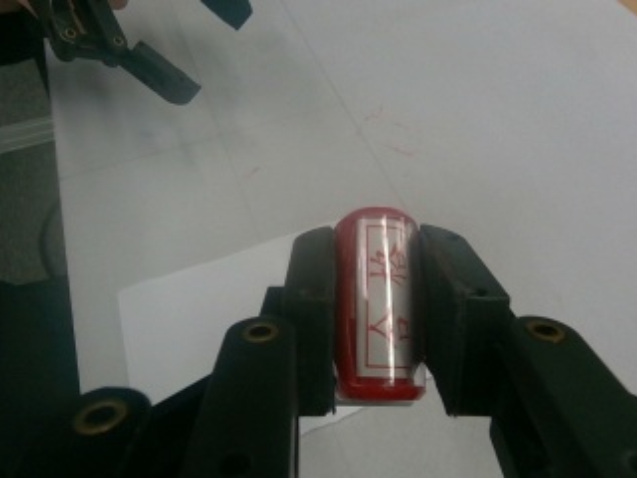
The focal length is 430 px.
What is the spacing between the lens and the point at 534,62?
0.345m

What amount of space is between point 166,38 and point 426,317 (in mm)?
354

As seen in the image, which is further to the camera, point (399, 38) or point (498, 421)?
point (399, 38)

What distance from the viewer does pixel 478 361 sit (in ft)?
0.241

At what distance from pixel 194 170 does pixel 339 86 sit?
128mm

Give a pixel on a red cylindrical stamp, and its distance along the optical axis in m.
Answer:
(379, 299), 0.088 m

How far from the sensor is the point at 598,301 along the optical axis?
23.7cm

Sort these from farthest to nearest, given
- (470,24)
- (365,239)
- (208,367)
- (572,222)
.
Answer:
(470,24) → (572,222) → (208,367) → (365,239)

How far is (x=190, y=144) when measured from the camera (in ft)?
0.982

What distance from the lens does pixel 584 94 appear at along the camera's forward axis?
0.327m

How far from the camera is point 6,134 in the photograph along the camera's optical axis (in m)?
1.097

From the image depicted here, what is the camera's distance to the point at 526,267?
0.249m

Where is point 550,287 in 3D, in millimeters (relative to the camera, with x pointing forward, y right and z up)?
(242, 133, -28)

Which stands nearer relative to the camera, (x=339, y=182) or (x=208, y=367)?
(x=208, y=367)

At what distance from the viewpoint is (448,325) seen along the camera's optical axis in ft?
0.250

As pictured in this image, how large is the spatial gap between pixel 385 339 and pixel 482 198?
0.712 feet

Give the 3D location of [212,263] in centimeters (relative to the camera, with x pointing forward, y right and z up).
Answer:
(25.1, -6.1, -1.4)

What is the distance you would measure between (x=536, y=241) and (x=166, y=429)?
25.0 cm
